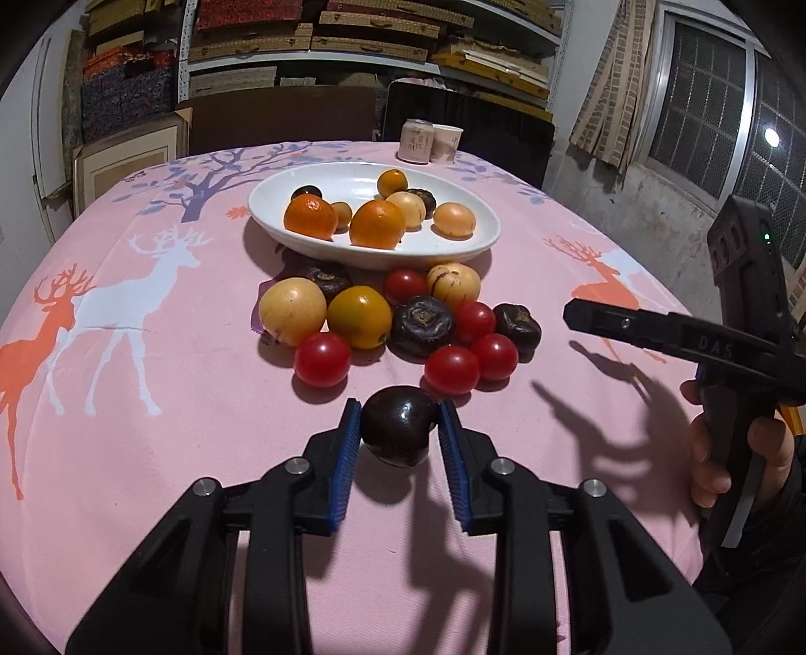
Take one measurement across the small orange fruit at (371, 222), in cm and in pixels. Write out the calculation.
Actual size ≈ 4.2 cm
Endpoints: (351, 220), (405, 227)
Apparent size = √((405 − 351)² + (227 − 220)²) = 54 px
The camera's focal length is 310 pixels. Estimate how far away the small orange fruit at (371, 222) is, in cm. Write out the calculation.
Depth = focal length × actual size / apparent size = 310 × 4.2 / 54 = 24.1 cm
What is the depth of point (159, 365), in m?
0.15
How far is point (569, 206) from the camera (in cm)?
149.4
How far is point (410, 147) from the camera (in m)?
0.53
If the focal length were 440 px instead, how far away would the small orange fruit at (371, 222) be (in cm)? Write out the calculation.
Depth = focal length × actual size / apparent size = 440 × 4.2 / 54 = 34.2 cm
